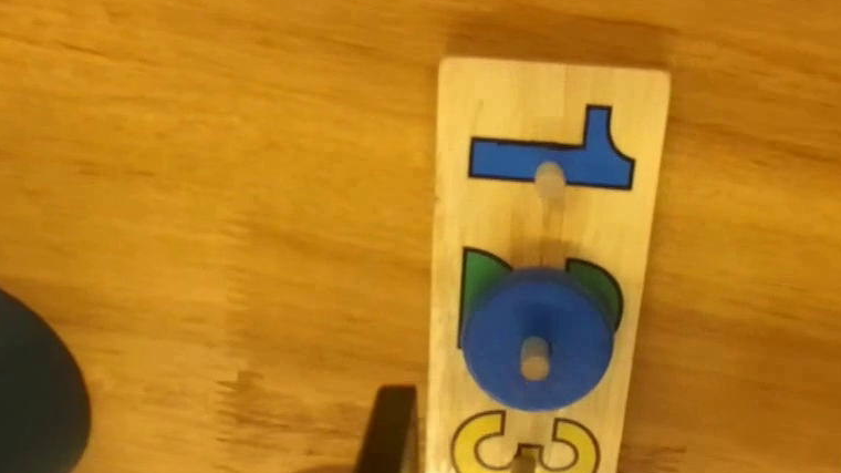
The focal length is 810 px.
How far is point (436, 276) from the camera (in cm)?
21.5
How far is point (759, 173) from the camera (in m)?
0.206
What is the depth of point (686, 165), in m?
0.206
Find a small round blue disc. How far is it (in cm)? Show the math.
Location: (539, 307)
Edges: (490, 396), (585, 288)
Size in the image = √((585 - 490)² + (396 - 288)²) = 144 px
True size ≈ 3.7 cm
Depth = focal length × true size / size in the image = 810 × 3.7 / 144 = 20.8 cm
